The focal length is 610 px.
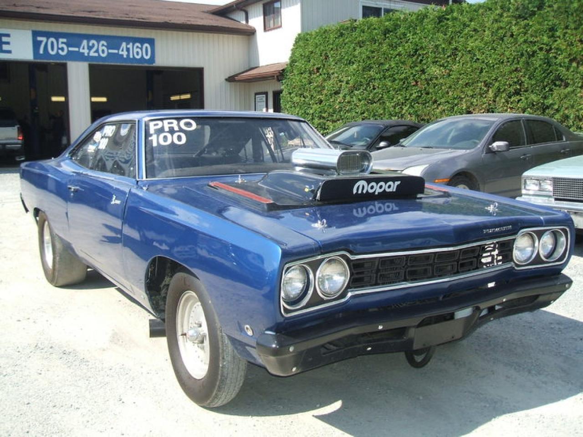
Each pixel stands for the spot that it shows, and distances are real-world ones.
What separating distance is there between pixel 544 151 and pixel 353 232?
6888mm

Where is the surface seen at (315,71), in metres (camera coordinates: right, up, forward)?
(0.68, 4.10, 16.83)

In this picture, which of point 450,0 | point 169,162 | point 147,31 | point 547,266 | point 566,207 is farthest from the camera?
point 450,0

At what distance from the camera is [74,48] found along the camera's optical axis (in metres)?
18.7

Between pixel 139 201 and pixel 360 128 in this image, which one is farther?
pixel 360 128

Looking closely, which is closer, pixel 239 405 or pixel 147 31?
pixel 239 405

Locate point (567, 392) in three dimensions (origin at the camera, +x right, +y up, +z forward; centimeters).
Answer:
(154, -97, 338)

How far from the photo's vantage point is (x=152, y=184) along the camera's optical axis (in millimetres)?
3715

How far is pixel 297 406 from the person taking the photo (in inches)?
128

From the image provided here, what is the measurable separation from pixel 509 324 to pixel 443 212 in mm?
1746

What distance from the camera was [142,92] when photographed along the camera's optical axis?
31969 millimetres

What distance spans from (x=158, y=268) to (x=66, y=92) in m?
17.3

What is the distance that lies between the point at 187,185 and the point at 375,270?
146 cm

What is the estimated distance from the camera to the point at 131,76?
31484mm

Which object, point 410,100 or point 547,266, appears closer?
point 547,266

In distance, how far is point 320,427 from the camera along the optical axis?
3016 millimetres

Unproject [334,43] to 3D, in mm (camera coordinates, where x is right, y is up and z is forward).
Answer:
(1142, 4608, 15883)

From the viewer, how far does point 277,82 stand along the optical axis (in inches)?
794

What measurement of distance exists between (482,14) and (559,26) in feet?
6.15

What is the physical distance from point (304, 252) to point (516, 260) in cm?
136

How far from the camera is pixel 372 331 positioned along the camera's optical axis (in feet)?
8.84

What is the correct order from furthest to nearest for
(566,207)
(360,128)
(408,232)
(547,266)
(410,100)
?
(410,100) > (360,128) > (566,207) > (547,266) > (408,232)

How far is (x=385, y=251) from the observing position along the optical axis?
2.74 meters
